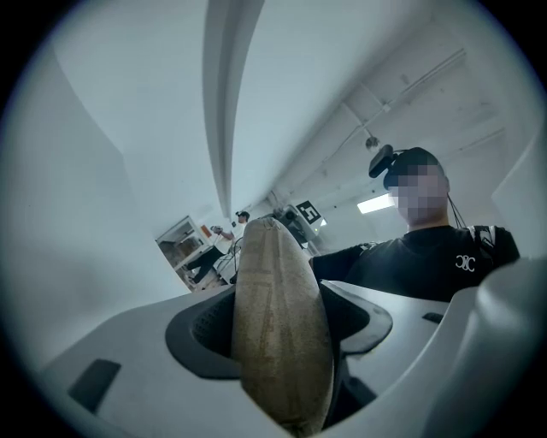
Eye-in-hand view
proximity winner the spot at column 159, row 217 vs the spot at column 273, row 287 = spot at column 273, row 287
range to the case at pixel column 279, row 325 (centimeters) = 7
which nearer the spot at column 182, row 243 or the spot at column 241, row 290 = spot at column 241, row 290
